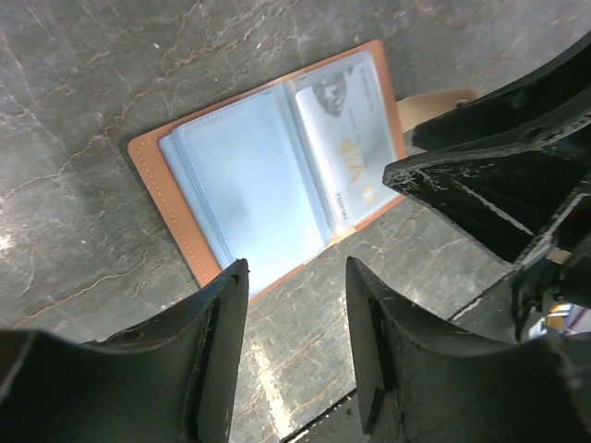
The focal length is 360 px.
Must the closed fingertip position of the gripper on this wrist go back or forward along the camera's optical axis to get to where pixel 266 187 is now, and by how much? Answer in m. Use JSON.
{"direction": "forward", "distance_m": 0.039}

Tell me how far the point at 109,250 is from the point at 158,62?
8.7 centimetres

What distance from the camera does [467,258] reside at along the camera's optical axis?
0.325 meters

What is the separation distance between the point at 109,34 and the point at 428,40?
196mm

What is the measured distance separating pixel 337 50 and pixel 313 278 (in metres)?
0.138

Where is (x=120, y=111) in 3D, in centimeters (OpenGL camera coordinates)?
(-7.8, 4.8, -15.5)

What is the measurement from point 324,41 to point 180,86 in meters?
0.086

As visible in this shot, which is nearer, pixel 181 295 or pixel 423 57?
pixel 181 295

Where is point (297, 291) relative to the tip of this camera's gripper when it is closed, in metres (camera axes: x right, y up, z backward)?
(0.000, -0.023, -0.078)

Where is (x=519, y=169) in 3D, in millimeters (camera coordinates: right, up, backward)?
(93, 23, -153)

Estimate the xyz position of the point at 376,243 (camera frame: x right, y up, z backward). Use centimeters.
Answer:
(5.3, -1.5, -25.7)

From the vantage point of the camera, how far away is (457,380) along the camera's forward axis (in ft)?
0.158

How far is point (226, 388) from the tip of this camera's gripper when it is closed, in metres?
0.056

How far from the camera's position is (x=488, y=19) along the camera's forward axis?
0.274 m

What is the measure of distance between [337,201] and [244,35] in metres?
0.102

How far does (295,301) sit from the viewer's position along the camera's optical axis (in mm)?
228

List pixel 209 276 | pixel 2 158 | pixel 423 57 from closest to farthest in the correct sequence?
pixel 2 158 → pixel 209 276 → pixel 423 57

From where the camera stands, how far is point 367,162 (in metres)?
0.225

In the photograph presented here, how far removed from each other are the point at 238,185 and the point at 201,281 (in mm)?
53

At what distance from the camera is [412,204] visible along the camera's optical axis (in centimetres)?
26.9

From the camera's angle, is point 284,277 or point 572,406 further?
point 284,277

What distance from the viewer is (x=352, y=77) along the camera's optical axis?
0.206 meters

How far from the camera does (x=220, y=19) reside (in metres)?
0.169

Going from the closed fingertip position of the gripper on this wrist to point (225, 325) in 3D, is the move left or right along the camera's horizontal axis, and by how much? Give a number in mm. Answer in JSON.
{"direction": "left", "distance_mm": 19}

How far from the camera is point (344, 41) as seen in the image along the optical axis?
0.209 metres

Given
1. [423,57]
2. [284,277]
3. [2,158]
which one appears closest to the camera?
[2,158]

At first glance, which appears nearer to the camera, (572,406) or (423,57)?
(572,406)
